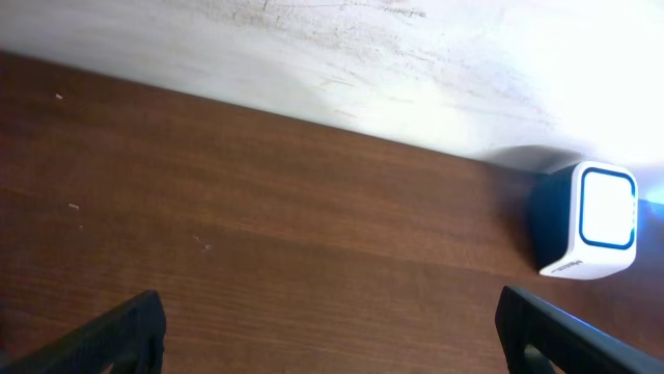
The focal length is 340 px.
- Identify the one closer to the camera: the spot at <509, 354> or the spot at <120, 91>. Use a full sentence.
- Of the spot at <509, 354> and the spot at <120, 91>, the one in front from the camera's view is the spot at <509, 354>.
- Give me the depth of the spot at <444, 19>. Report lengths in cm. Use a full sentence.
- The z-distance from the camera to the spot at <444, 19> is 28.2 cm.
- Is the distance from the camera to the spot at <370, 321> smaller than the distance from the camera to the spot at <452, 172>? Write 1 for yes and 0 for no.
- 1
